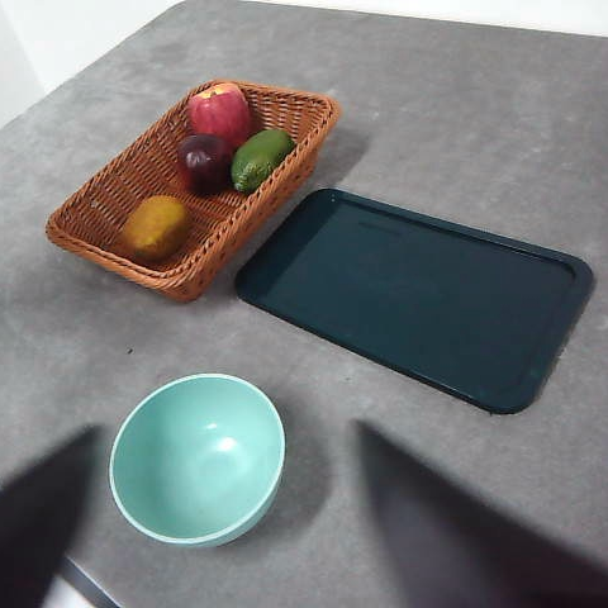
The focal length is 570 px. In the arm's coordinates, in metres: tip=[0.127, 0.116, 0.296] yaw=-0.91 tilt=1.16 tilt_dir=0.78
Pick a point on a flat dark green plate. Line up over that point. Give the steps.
Flat dark green plate: pixel (419, 295)
Spot straight below the gripper: below the picture
Offset right in the picture ≈ 0.098 m
Offset up in the picture ≈ 0.276 m
Picture right, in the arm's axes = (cos(yaw), sin(yaw)) = (cos(-0.91), sin(-0.91)) = (0.614, -0.790)
Picture up, in the arm's axes = (-sin(yaw), cos(yaw)) = (0.790, 0.614)
Move = offset right × picture right + offset up × picture up = 0.098 × (0.614, -0.790) + 0.276 × (0.790, 0.614) = (0.278, 0.092) m
Target = tip + move = (0.127, 0.116) + (0.278, 0.092) = (0.405, 0.208) m
Distance to move = √(0.278² + 0.092²) = 0.293 m
Lined up to begin with (within 0.02 m)? 0.293 ≥ 0.02, so no
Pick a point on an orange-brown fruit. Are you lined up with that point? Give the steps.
Orange-brown fruit: pixel (155, 227)
Spot straight below the gripper: below the picture
Offset right in the picture ≈ -0.122 m
Offset up in the picture ≈ 0.357 m
Picture right, in the arm's axes = (cos(yaw), sin(yaw)) = (cos(-0.91), sin(-0.91)) = (0.614, -0.790)
Picture up, in the arm's axes = (-sin(yaw), cos(yaw)) = (0.790, 0.614)
Move = offset right × picture right + offset up × picture up = -0.122 × (0.614, -0.790) + 0.357 × (0.790, 0.614) = (0.207, 0.316) m
Target = tip + move = (0.127, 0.116) + (0.207, 0.316) = (0.334, 0.432) m
Distance to move = √(0.207² + 0.316²) = 0.378 m
Lined up (within 0.02 m)? 0.378 ≥ 0.02, so no
